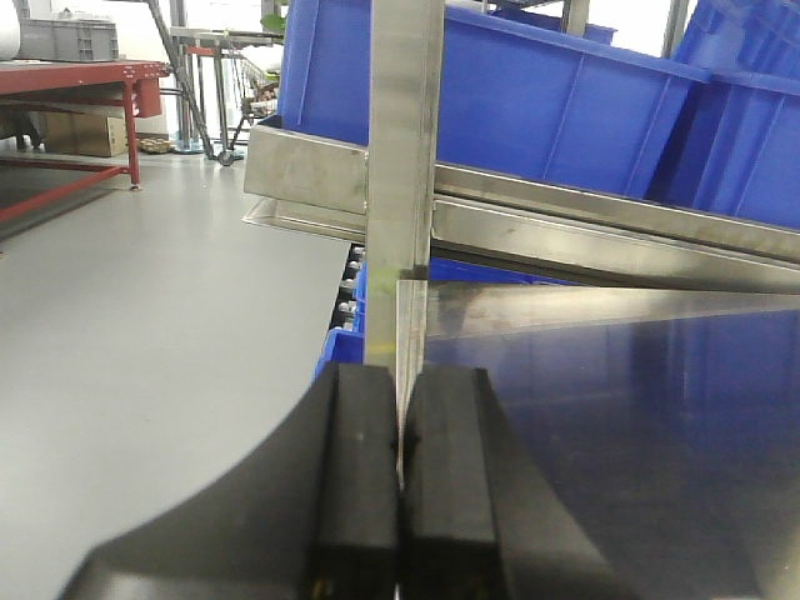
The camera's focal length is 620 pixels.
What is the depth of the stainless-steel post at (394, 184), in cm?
56.2
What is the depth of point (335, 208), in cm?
61.7
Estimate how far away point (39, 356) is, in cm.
180.4
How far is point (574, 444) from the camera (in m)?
0.34
